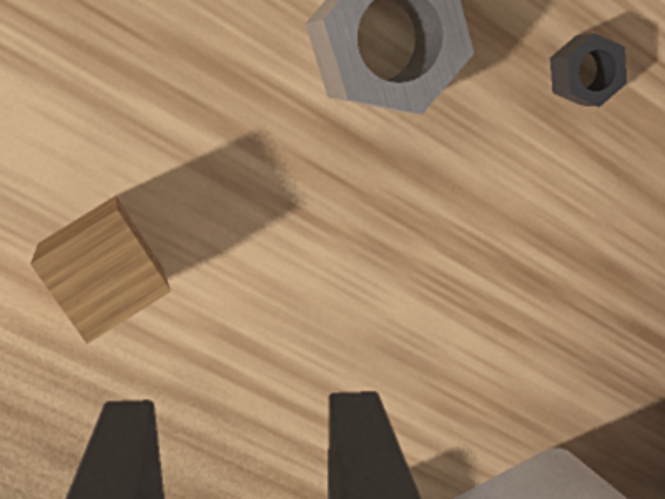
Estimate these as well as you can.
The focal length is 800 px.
Guess how far the cube at x=100, y=270 is from the lens.
=> 20.5 cm.
How much distance separates the camera from the spot at x=423, y=483?
=> 27.6 cm.
Would you say the spot at x=57, y=283 or the spot at x=486, y=388 is farther from the camera?
=> The spot at x=486, y=388.
Estimate the distance from the camera to the nut at x=429, y=24.
=> 23.0 cm.
Compute the depth of the spot at x=330, y=355 in camera coordinates.
=> 25.7 cm.
